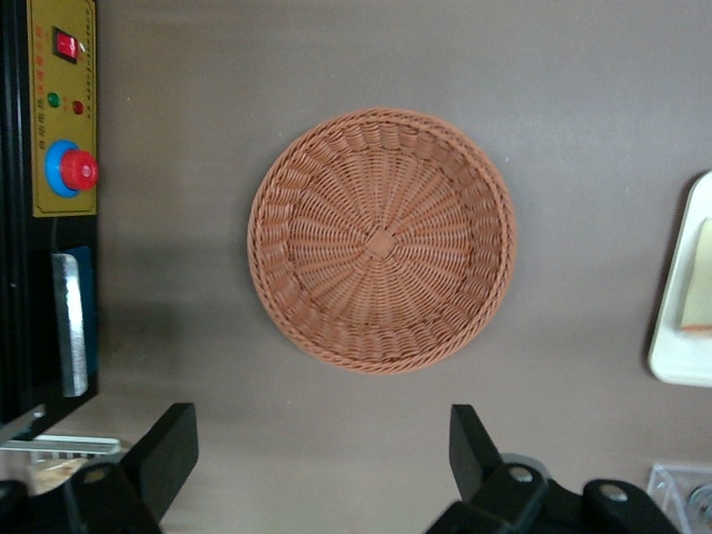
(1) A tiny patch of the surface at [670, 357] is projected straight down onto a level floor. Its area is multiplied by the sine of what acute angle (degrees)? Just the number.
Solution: 89
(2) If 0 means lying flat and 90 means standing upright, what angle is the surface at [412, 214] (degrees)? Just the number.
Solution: 2
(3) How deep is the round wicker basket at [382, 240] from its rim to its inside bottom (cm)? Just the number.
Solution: 4.4
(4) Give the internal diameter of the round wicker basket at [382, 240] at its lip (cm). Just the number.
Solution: 27.6
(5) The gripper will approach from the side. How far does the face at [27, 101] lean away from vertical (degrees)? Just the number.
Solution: 2
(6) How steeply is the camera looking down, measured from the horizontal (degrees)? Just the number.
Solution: 79
